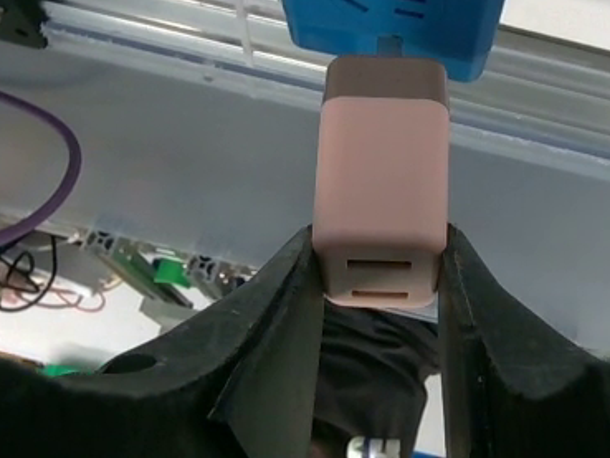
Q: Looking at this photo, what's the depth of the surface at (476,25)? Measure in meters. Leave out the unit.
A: 0.156
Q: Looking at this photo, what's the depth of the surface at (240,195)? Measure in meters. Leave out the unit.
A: 0.530
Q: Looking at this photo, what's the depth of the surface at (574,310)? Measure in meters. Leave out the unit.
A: 0.565
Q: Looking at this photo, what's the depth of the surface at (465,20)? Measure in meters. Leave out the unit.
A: 0.155
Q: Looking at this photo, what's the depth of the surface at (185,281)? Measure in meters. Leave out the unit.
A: 0.864
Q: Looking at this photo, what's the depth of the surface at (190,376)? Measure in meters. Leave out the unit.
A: 0.074
